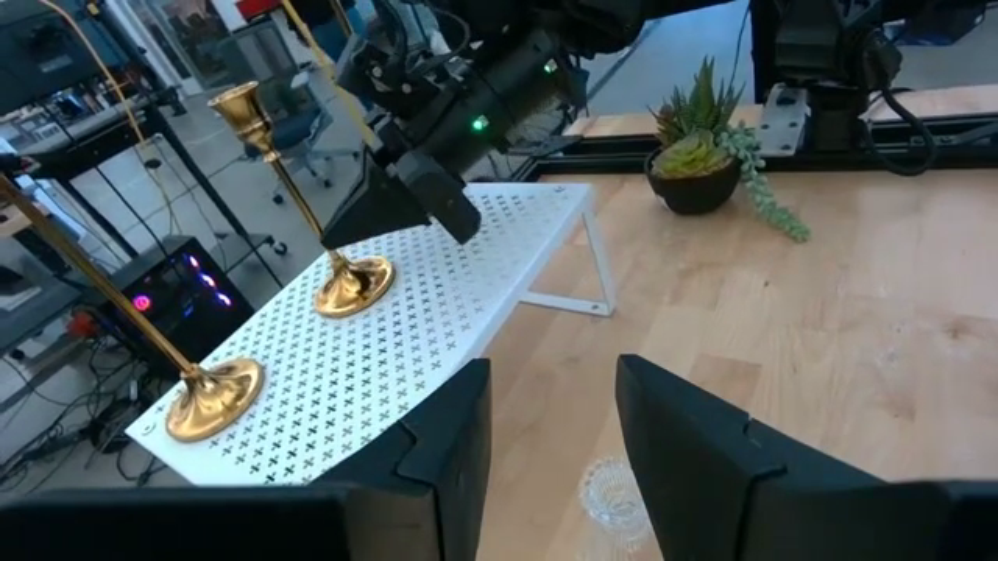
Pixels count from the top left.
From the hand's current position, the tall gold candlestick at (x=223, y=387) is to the left.
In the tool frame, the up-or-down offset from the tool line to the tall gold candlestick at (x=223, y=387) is 11.7 cm down.
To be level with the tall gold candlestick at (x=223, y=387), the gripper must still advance 18.6 cm.
